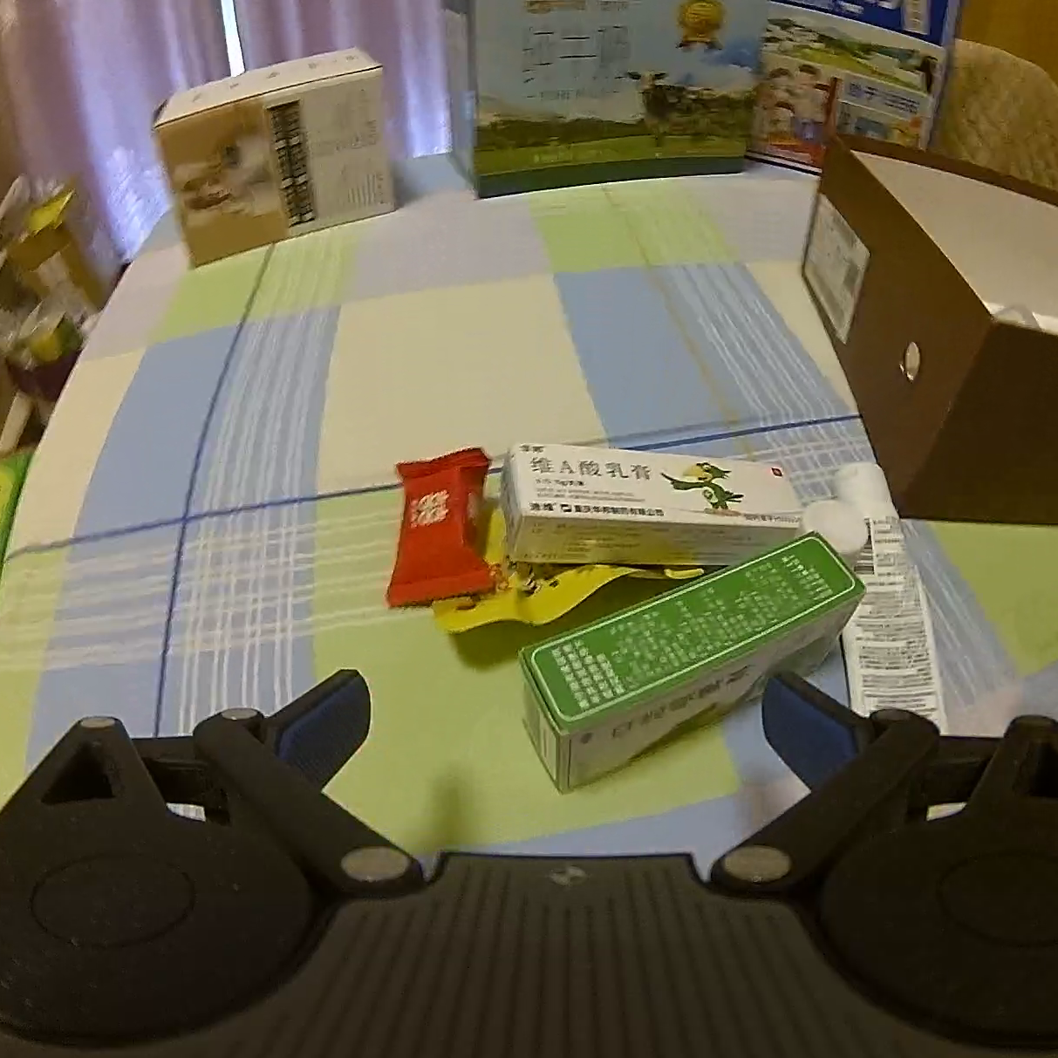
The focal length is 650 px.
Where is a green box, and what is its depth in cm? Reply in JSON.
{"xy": [684, 656], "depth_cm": 18.8}
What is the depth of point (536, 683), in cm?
18.2
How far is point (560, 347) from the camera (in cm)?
37.6
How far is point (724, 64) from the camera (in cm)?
47.5
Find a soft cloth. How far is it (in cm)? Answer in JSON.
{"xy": [1009, 120], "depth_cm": 59.9}
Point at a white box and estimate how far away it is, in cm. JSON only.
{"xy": [573, 502], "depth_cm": 23.7}
